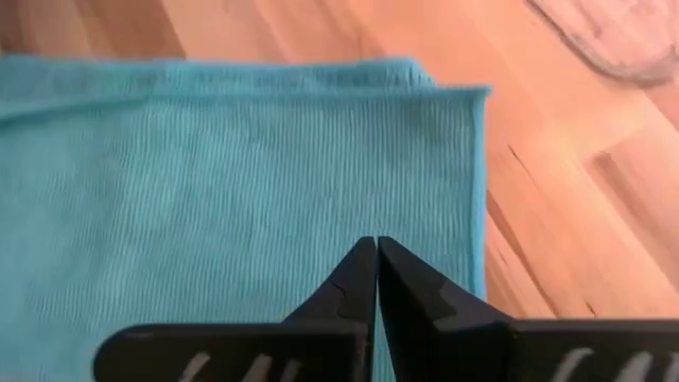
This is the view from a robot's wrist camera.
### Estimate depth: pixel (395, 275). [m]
0.079 m

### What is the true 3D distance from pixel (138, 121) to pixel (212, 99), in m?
0.038 m

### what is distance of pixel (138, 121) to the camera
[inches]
6.6 in

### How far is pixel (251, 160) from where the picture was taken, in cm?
16.0 cm

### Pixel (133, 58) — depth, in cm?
17.7 cm

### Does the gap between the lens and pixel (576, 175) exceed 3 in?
yes

